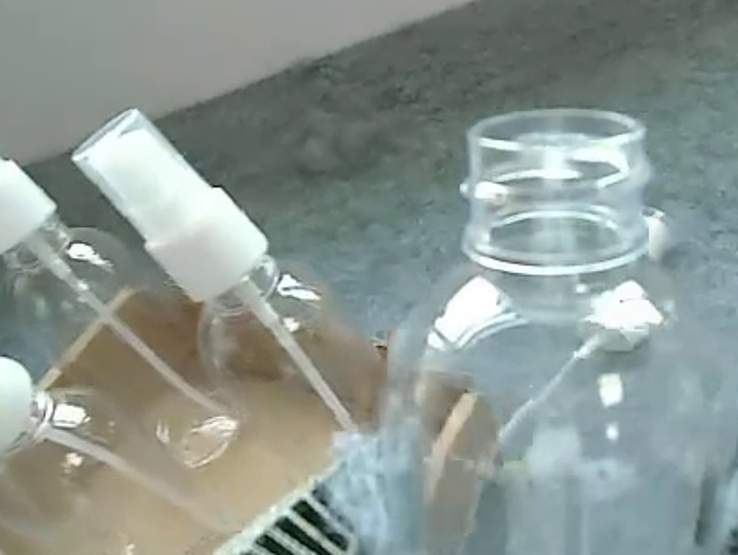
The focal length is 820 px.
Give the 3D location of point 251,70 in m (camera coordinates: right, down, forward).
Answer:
(-0.064, -0.115, 0.473)

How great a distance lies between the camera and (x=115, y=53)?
0.459m

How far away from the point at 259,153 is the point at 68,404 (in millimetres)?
238

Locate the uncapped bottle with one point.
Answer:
[564,368]

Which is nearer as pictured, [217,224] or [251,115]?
[217,224]

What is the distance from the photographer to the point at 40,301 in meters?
0.248

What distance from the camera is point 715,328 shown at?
266 mm

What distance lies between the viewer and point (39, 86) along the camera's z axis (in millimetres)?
468

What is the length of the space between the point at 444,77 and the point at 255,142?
10.2 centimetres

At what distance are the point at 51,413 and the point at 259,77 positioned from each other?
312 millimetres

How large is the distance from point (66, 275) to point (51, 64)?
25.3 cm

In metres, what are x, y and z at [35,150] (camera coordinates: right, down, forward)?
(-0.188, -0.071, 0.492)

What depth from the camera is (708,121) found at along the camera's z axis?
0.335m

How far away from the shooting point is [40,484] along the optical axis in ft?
0.667

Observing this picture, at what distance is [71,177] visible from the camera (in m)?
0.471

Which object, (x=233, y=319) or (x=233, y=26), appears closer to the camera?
(x=233, y=319)

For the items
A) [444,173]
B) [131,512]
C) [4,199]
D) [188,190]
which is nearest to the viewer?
[188,190]

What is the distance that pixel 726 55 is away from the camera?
1.172 ft
